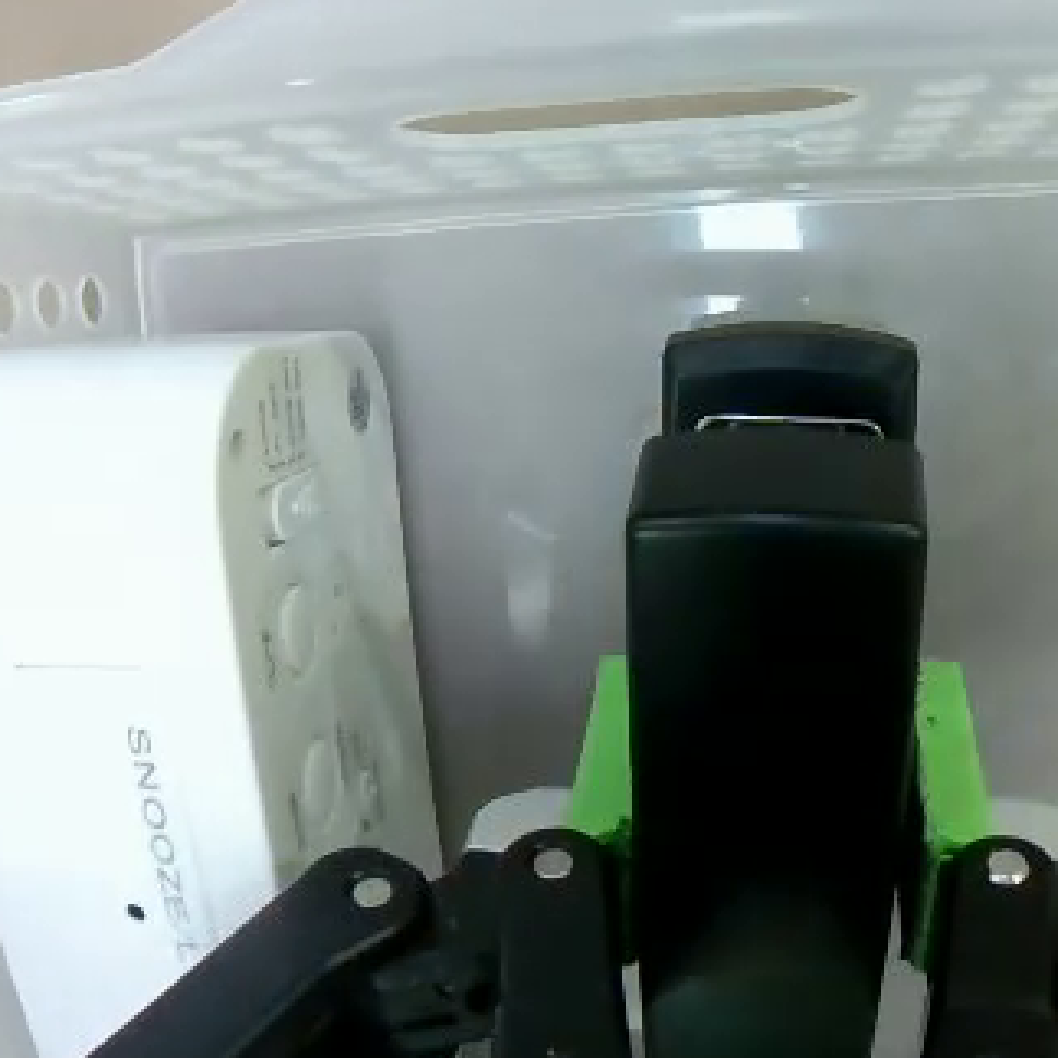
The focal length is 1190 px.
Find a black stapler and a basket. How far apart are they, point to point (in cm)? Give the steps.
Black stapler: pixel (771, 548), depth ≈ 10.5 cm
Basket: pixel (643, 21), depth ≈ 12.0 cm
Offset in the image plane ≈ 5.3 cm
Depth offset = 12.0 - 10.5 = 1.5 cm
Straight-line distance = √(offset in the image plane² + depth offset²) = √(5.3² + 1.5²) = 5.5 cm
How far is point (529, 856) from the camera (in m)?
0.10
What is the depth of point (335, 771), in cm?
15.7
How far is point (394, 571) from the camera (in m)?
0.19
